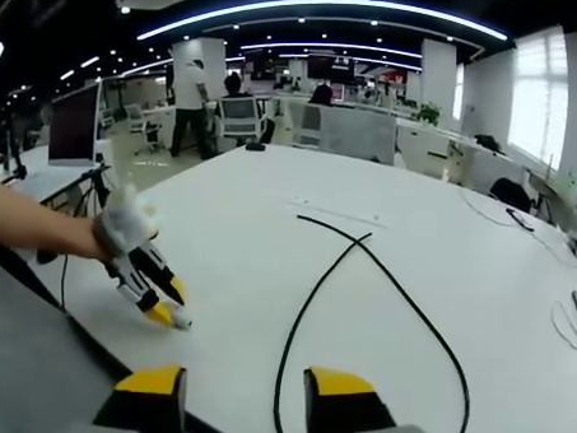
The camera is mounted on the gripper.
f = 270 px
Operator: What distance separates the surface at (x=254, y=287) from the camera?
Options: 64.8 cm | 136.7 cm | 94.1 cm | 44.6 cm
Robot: 44.6 cm
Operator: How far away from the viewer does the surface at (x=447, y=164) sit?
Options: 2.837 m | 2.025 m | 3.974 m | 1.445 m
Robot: 3.974 m
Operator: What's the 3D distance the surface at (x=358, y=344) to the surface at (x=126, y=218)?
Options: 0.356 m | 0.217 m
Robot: 0.356 m
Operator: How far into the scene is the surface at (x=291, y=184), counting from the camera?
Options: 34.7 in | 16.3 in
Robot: 34.7 in
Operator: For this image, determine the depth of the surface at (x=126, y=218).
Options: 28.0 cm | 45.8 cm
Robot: 28.0 cm
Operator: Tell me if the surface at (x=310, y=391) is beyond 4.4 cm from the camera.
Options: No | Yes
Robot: Yes
